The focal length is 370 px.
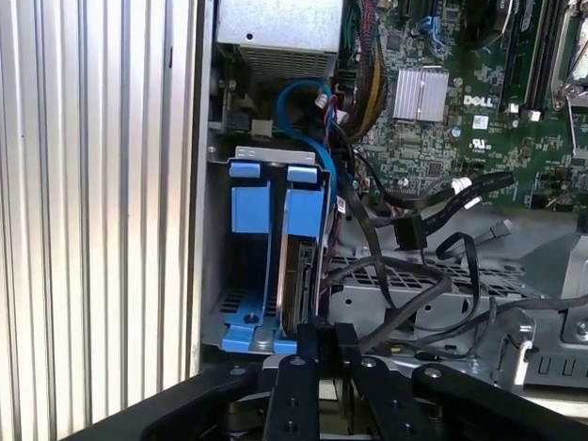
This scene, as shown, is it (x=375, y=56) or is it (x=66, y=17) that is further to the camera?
(x=66, y=17)

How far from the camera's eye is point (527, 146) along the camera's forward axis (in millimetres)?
335

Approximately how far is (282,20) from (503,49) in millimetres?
237

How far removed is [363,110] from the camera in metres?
0.26

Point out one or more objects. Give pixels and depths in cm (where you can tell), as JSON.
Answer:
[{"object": "disk", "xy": [301, 275], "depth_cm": 22.2}, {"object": "blue cable", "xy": [285, 118]}, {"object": "drive cage", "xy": [214, 256], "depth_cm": 25.9}]

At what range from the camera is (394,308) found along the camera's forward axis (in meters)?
0.27

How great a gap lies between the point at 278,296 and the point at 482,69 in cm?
26.8

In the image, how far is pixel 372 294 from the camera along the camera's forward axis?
27.8cm

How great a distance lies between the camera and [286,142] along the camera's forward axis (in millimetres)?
261

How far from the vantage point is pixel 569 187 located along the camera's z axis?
341 mm

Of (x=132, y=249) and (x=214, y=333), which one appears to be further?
(x=132, y=249)

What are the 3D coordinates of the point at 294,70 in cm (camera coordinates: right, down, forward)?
(0.1, -9.3, 23.2)

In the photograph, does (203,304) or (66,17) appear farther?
(66,17)

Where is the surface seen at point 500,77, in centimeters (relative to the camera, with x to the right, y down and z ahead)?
(18.2, -12.6, 32.5)

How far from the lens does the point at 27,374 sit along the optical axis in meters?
0.40

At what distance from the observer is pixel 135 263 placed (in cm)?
38.2

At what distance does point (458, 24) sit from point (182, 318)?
384 millimetres

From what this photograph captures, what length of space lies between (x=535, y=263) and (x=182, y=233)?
0.32m
